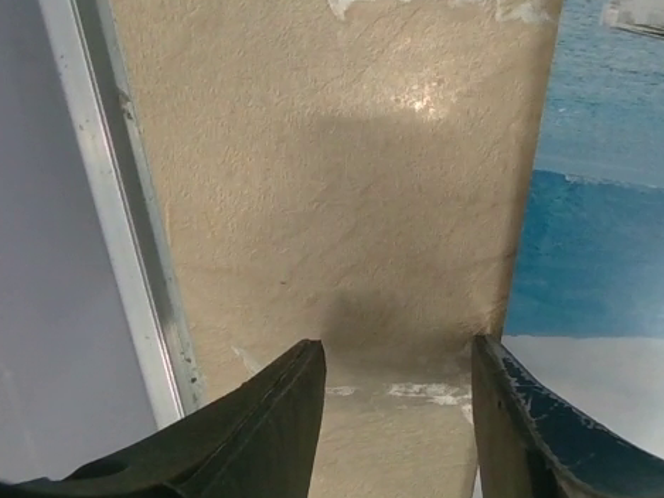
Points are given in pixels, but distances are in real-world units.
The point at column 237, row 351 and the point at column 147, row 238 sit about 39 millimeters from each other.
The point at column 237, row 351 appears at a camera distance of 166 millimeters.
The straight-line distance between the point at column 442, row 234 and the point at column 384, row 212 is 15 millimeters.
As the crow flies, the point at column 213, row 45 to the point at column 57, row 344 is 98 millimeters.
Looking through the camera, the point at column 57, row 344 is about 185 millimeters away.
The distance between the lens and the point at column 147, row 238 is 172 millimeters.
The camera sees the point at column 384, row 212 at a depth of 143 millimeters.
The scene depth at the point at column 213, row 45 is 142 millimeters.
